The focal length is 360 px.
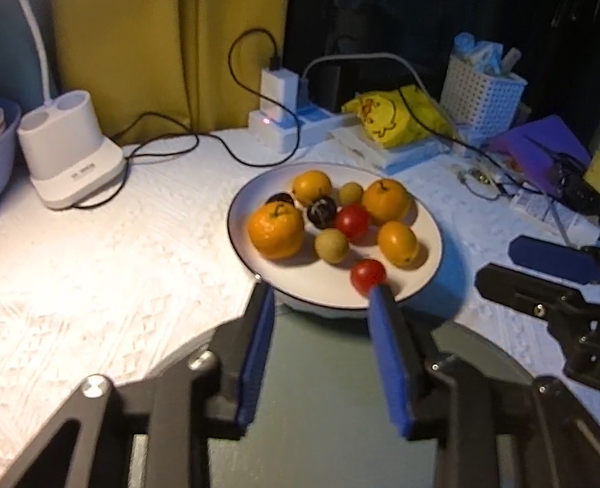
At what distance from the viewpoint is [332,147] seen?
0.42m

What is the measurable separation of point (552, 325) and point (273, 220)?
0.20 m

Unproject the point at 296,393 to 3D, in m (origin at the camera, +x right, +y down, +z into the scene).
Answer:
(-0.003, 0.093, 0.210)

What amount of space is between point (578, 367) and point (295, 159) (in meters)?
0.36

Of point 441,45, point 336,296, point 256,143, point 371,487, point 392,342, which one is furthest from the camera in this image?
point 441,45

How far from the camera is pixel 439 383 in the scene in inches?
2.94

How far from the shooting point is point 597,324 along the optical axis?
10.3 centimetres

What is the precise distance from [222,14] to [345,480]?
1.385 ft

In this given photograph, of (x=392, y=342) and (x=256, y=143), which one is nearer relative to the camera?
(x=392, y=342)

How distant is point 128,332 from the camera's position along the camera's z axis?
223mm

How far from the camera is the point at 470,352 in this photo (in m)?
0.24

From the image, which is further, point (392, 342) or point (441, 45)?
point (441, 45)

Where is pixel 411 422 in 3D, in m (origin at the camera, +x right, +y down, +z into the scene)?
(0.024, 0.040, 0.069)

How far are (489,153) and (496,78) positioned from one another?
107mm

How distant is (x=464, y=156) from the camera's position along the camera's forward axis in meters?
0.45

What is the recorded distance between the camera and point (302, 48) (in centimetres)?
44.9

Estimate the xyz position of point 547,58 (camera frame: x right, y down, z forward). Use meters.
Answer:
(0.698, -0.506, 0.733)

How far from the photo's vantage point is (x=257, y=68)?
0.38m

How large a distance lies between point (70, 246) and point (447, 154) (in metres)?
0.46

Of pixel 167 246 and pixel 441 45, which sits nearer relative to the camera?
pixel 167 246

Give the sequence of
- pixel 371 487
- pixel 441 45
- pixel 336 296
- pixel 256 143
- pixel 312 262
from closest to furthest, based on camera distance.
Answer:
pixel 371 487 → pixel 336 296 → pixel 312 262 → pixel 256 143 → pixel 441 45

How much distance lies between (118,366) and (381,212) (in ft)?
0.79

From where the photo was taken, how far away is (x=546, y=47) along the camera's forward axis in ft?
2.36
